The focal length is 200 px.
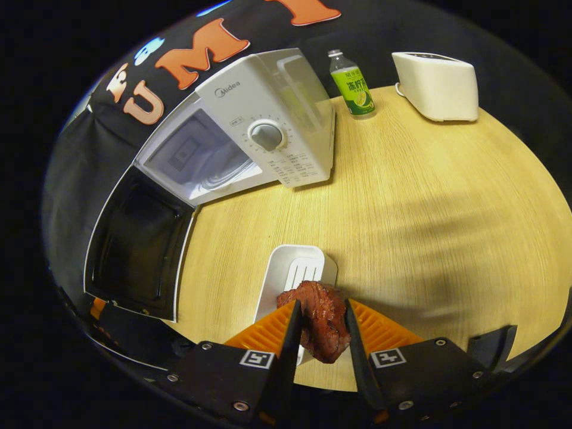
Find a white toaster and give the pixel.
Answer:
(435, 83)

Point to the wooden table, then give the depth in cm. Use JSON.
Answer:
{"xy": [426, 214], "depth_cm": 18.3}

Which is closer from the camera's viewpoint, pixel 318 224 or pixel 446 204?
pixel 446 204

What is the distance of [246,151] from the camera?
10.20 inches

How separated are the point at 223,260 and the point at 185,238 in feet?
0.614

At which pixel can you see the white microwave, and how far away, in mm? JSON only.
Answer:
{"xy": [271, 128], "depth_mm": 212}

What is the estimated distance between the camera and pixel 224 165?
17.84 inches

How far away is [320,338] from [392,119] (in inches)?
16.87

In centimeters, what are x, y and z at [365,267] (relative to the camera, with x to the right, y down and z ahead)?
(8.9, 6.9, 19.7)

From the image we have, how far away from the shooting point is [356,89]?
0.941 ft

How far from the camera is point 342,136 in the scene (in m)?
0.352

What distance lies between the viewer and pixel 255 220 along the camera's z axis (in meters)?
0.349

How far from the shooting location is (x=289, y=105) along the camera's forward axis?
0.192 metres

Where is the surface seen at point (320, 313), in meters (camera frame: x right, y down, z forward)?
(0.022, 0.079, 0.117)

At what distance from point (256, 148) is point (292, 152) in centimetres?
5.0

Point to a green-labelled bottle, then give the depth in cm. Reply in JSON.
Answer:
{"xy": [352, 86], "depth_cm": 28.4}

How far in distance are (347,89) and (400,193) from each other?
274 mm

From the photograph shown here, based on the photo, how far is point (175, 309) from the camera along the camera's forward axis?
1.135 ft

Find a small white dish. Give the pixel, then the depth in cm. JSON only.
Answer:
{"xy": [295, 271], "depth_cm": 24.1}

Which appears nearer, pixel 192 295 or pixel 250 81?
pixel 250 81

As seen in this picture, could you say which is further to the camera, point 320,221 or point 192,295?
point 192,295

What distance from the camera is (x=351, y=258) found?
0.213 meters
